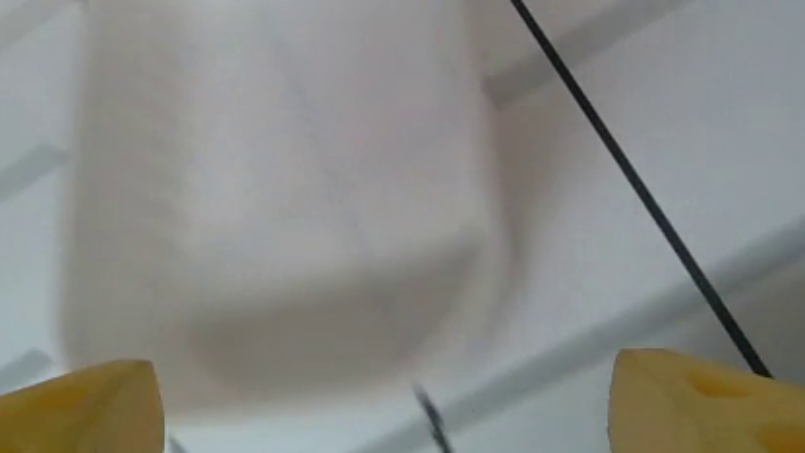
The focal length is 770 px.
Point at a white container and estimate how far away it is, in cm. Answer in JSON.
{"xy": [269, 126], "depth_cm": 33.8}
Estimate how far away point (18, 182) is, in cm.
38.7
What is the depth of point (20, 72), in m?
0.419
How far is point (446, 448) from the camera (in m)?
0.255
